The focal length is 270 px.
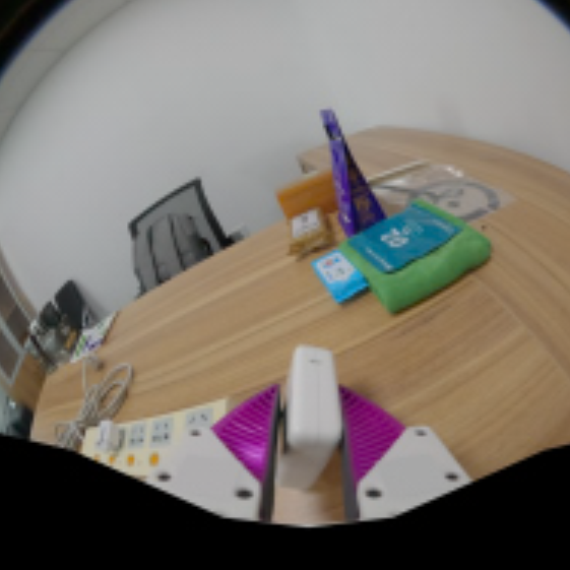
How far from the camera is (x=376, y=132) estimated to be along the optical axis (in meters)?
1.02

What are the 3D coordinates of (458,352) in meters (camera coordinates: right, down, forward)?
(0.145, 0.057, 0.185)

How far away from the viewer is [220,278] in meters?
0.48

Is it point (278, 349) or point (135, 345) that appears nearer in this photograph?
point (278, 349)

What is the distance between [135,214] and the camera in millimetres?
1475

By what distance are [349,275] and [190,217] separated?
90.2 cm

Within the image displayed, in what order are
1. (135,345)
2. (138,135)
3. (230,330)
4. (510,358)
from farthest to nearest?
(138,135) > (135,345) > (230,330) > (510,358)

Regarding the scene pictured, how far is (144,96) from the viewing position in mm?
1090

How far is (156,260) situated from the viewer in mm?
960

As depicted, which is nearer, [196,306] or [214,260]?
[196,306]

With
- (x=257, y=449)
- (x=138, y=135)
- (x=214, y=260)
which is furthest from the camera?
(x=138, y=135)

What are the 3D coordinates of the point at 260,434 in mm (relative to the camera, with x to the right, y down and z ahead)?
(-11, 62, 99)

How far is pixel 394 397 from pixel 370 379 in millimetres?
29

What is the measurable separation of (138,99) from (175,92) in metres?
0.24

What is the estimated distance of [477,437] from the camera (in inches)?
4.91

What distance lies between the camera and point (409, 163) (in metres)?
0.55

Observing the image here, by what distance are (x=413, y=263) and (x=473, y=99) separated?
0.69 metres

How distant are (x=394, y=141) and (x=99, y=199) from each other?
171.0 centimetres

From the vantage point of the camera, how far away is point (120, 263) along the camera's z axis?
5.295 ft

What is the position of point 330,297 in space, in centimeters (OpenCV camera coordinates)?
(5.4, 1.4, 31.3)

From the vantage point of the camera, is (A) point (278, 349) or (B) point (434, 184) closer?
(A) point (278, 349)

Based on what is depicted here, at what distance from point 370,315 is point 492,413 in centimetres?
15.9

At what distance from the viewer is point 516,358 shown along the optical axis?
148 mm
